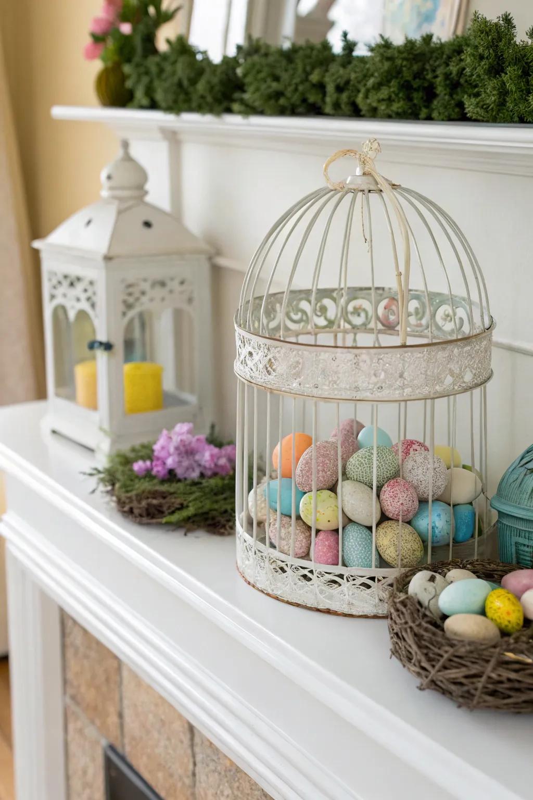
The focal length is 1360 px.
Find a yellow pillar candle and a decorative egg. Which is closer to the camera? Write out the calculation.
Yellow pillar candle: at (142, 386), depth ~ 164.5 cm
Decorative egg: at (471, 629), depth ~ 105.9 cm
Comparison: 105.9 < 164.5
Closer: decorative egg
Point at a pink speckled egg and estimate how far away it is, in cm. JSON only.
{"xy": [321, 466], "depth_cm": 121.6}
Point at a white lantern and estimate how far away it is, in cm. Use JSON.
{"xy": [125, 317], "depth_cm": 160.0}
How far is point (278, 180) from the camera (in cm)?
157.8
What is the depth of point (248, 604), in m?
1.24
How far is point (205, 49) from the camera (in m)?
1.66
